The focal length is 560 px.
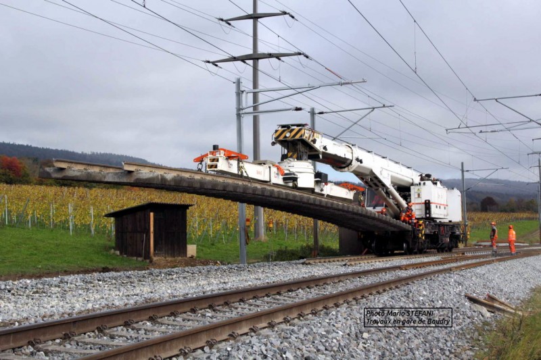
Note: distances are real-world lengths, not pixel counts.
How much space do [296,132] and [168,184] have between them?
6651 millimetres

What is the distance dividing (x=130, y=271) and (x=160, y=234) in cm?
632

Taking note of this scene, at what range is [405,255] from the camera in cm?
2388

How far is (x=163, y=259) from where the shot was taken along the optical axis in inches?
885

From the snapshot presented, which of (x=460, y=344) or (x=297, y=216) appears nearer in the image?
(x=460, y=344)

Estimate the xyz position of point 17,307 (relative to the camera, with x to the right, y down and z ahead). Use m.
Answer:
(-4.25, 2.15, 9.43)

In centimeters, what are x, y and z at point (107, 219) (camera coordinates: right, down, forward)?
(-939, 226, 3231)

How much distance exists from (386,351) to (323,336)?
817mm

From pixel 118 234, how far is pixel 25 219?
1268 cm

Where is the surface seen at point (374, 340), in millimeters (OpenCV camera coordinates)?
(1362, 2112, 7371)

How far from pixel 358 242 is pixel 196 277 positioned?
13.7m

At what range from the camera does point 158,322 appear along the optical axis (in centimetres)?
779

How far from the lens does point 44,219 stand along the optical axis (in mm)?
34844

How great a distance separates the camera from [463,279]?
1391cm

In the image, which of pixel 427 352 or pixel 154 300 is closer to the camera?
pixel 427 352

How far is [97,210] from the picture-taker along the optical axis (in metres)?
33.8

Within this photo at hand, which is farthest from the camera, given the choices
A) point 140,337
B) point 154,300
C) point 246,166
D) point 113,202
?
point 113,202

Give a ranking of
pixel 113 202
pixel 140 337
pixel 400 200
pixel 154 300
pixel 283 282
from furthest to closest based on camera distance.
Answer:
pixel 113 202 → pixel 400 200 → pixel 283 282 → pixel 154 300 → pixel 140 337

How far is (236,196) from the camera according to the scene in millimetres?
16000

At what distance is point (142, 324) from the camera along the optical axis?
7.64 metres

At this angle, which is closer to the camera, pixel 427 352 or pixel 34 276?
pixel 427 352

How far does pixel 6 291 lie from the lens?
11.3m

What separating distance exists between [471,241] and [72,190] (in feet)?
118
